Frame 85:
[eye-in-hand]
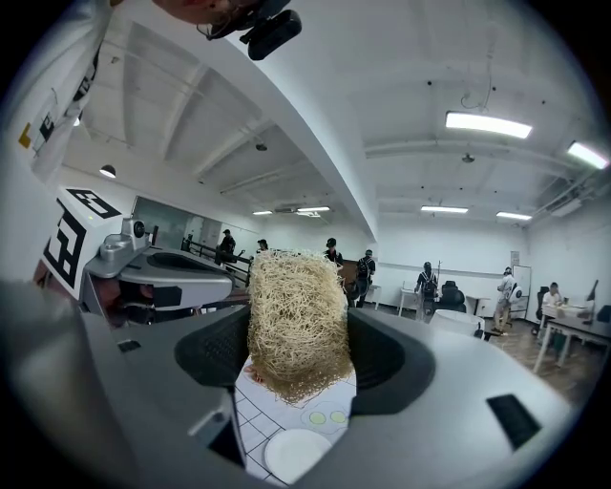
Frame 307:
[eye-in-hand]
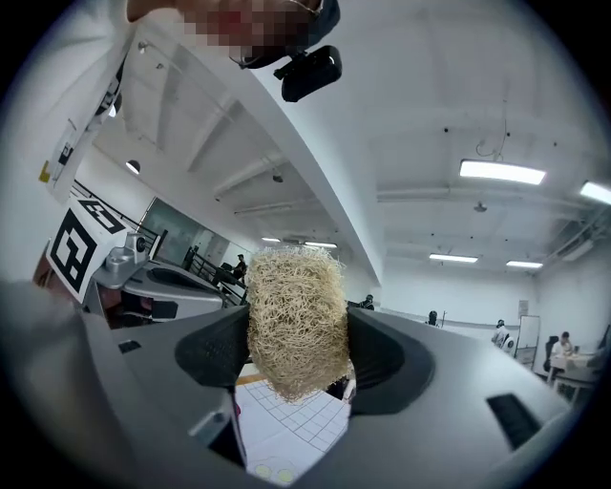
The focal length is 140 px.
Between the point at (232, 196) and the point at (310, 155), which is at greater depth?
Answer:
the point at (232, 196)
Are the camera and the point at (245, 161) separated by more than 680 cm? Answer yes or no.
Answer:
no
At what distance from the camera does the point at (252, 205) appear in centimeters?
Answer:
531 cm
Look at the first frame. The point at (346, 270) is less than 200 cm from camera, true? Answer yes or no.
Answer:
no
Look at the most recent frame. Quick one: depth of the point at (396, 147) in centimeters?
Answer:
178 cm
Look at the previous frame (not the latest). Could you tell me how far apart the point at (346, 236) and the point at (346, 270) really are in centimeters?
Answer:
124 cm
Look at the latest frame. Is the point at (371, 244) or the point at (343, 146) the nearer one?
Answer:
the point at (343, 146)
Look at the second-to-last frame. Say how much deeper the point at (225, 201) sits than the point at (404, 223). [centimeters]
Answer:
207 cm
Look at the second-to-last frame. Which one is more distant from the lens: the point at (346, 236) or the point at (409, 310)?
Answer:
the point at (346, 236)
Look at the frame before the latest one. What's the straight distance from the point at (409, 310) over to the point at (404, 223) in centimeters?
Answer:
274 cm
